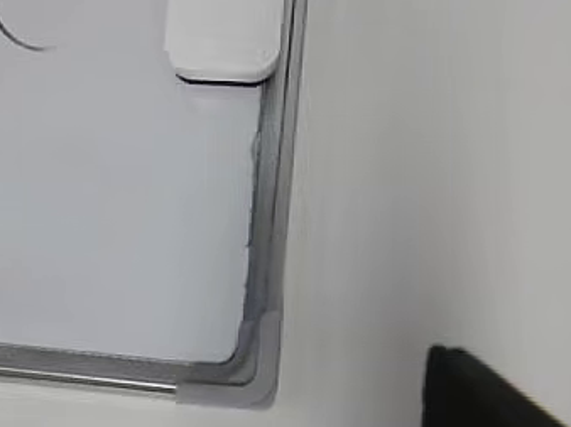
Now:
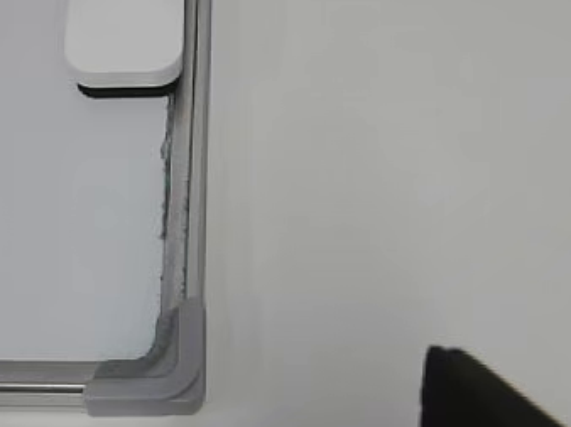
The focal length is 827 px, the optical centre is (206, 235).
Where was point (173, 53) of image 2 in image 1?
[267, 48]
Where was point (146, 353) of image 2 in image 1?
[228, 358]
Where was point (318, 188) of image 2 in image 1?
[394, 198]
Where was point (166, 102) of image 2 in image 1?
[259, 93]
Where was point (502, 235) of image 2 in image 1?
[560, 263]
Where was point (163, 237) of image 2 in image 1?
[248, 244]
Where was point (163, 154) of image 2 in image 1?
[252, 154]
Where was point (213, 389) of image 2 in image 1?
[285, 389]
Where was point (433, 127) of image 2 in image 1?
[513, 138]
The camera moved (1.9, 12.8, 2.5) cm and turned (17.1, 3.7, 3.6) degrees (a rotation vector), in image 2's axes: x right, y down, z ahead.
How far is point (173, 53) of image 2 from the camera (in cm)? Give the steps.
Match in image 1: (267, 48)
Lens distortion: small
Corrected for the turn = (267, 48) rotated by (-17.1, -3.7, -3.6) degrees = (208, 296)
Shift in y = 296 - 53 = 243 px
Pixels from centre = 296 - 235 = 61 px
Depth = (focal length * move down - pixels from centre * move ahead) / shift = (827 * 12.8 - 61 * 2.5) / 243 = (10585.6 - 152.5) / 243 = 10433.1 / 243 = 42.9 cm
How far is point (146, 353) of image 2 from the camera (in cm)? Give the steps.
Match in image 1: (228, 358)
Lens distortion: small
Corrected for the turn = (228, 358) rotated by (-17.1, -3.7, -3.6) degrees = (190, 630)
Shift in y = 630 - 353 = 277 px
Pixels from centre = 630 - 235 = 395 px
Depth = (focal length * move down - pixels from centre * move ahead) / shift = (827 * 12.8 - 395 * 2.5) / 277 = (10585.6 - 987.5) / 277 = 9598.1 / 277 = 34.7 cm
